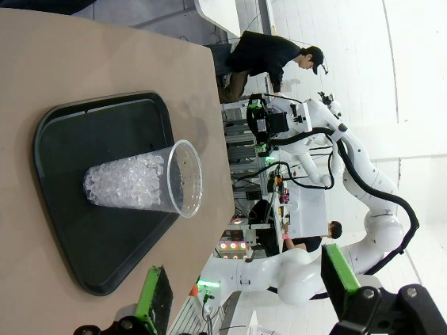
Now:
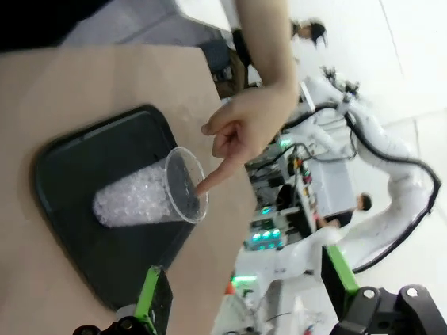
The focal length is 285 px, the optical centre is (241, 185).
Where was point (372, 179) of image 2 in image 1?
[346, 211]
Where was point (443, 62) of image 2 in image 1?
[439, 110]
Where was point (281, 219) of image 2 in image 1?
[251, 233]
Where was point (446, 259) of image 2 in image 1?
hidden
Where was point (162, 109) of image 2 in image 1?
[166, 101]
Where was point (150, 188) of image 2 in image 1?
[147, 174]
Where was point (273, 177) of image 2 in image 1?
[251, 190]
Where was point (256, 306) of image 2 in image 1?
[213, 314]
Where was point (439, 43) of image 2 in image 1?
[439, 91]
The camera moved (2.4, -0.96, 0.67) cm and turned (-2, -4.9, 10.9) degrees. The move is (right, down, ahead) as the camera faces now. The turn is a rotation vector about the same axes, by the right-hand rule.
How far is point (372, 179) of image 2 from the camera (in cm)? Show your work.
Same point in image 1: (346, 211)
Lens distortion: too large to triangulate
Depth by eye ≈ 407.0 cm
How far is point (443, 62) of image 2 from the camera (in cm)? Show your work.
Same point in image 1: (439, 110)
Lens distortion: too large to triangulate
Depth by eye ≈ 304.9 cm
